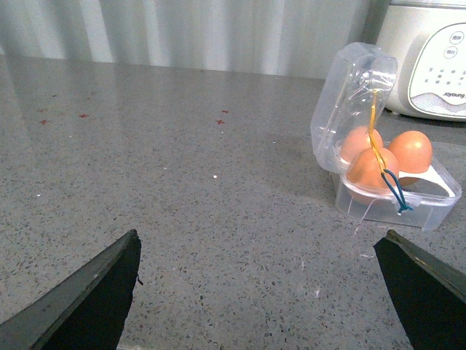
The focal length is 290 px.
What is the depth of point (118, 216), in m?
0.255
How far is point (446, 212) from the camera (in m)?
0.248
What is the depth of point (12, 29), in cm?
74.0
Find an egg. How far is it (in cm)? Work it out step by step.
Pixel: (411, 147)
Edges: (403, 133), (423, 171)
Size in the image = √((423 - 403)² + (171 - 133)²) = 43 px
Real size ≈ 4.2 cm
Distance from the camera = focal length × real size / size in the image = 290 × 4.2 / 43 = 28.3 cm
